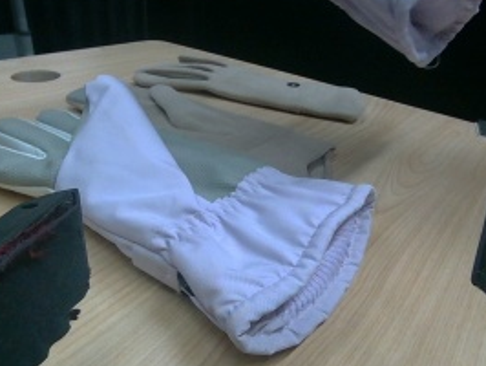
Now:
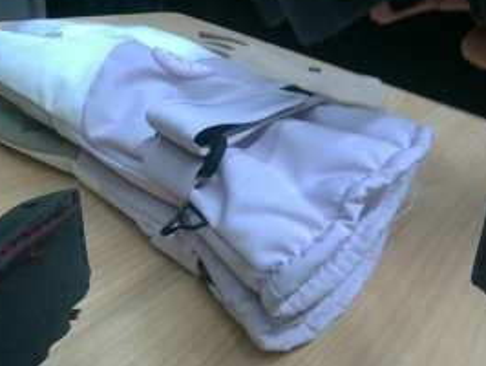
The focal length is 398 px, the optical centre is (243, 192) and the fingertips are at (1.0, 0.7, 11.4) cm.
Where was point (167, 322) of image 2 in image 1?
[158, 336]
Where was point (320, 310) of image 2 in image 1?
[303, 316]
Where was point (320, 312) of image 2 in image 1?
[303, 317]
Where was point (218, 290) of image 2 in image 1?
[202, 303]
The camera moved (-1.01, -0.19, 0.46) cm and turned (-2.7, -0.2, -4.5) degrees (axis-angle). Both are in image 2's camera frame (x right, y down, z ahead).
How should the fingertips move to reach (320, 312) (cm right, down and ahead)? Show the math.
In image 1: (303, 317)
Lens distortion: small
Corrected for the turn = (303, 317) rotated by (2.7, 0.2, 4.5) degrees = (294, 301)
Parallax in x = 294 − 320 = -26 px
Pixels from centre = 294 − 243 = 51 px
Depth = (focal length × move right − pixels from centre × move ahead) ÷ parallax = (398 × (-1.01) − 51 × 0.46) ÷ (-26) = (-401.98 − 23.46) ÷ (-26) = -425.44 ÷ (-26) = 16.4 cm
Right of the camera = (x − centre x) × depth ÷ focal length = (320 − 243) × 16.4 ÷ 398 = 3.2 cm
Down from the camera = (y − centre y) × depth ÷ focal length = (312 − 192) × 16.4 ÷ 398 = 4.9 cm
From the fingertips = (right, down, depth) − fingertips = (3.2, 4.9, 16.4) − (1.0, 0.7, 11.4) = (2.2, 4.2, 5.0) cm
Between the fingers? no
